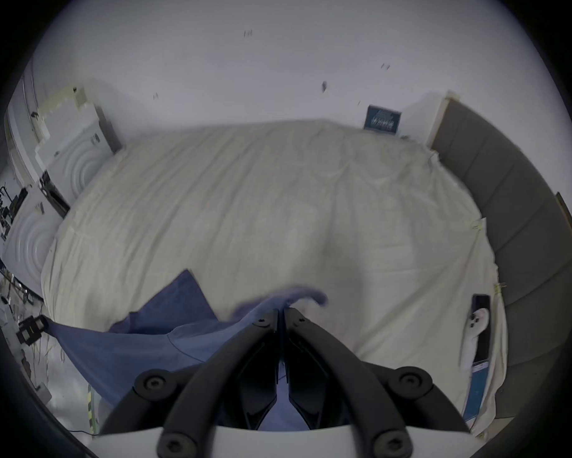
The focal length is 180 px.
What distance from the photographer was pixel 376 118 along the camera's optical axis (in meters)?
0.698

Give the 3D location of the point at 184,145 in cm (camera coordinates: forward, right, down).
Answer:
(67.7, -46.7, -39.0)

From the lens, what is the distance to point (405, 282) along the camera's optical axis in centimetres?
28.5

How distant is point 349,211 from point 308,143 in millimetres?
340

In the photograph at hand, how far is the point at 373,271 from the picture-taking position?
1.006 feet

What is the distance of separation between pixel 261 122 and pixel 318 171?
0.538 m

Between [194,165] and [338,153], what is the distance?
494mm

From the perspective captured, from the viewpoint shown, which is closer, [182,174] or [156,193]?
[156,193]

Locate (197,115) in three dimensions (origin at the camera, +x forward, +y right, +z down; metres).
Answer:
(0.809, -0.507, -0.653)

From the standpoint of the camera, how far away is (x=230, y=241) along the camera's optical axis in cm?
35.9

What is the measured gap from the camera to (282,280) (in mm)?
311

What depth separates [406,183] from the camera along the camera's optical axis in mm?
446

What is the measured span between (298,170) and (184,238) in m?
0.349

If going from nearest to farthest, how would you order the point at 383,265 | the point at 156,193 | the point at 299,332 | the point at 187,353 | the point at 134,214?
1. the point at 299,332
2. the point at 187,353
3. the point at 383,265
4. the point at 134,214
5. the point at 156,193

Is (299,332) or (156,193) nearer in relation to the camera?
(299,332)

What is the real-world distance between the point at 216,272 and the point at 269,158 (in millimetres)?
390

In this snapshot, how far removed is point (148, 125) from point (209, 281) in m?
1.254

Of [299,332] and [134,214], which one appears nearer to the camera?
[299,332]

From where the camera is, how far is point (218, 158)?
560mm

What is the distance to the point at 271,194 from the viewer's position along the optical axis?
1.429ft

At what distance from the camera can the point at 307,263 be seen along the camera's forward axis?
1.074 ft

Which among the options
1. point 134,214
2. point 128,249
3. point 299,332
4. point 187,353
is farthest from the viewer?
point 134,214

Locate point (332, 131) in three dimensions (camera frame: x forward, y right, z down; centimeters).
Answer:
(66.8, 19.5, -41.3)
